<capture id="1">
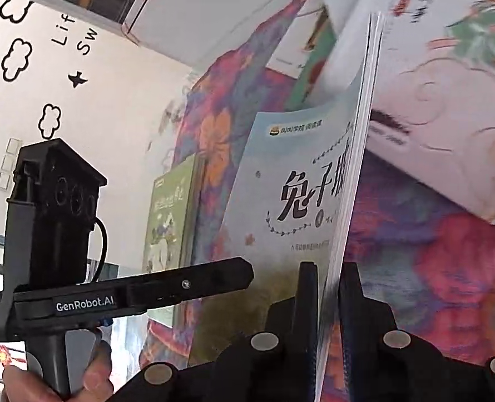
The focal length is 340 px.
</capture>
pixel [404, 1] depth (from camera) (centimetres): 18
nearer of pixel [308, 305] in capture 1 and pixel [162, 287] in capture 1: pixel [308, 305] in capture 1
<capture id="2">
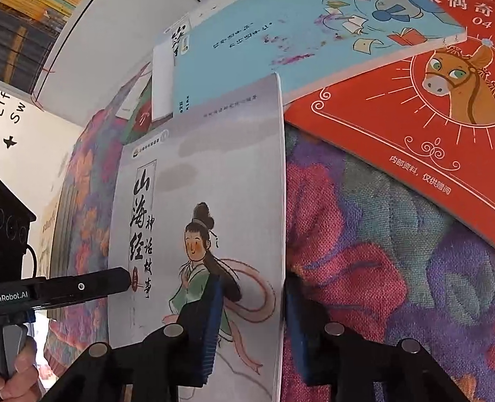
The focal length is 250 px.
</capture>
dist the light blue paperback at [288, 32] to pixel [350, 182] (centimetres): 12
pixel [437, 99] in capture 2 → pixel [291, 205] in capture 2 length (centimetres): 9
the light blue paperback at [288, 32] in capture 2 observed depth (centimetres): 15
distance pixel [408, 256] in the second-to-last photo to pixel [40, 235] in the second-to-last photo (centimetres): 21
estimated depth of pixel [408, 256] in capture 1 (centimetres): 17
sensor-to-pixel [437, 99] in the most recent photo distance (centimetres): 9
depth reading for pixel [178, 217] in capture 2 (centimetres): 16
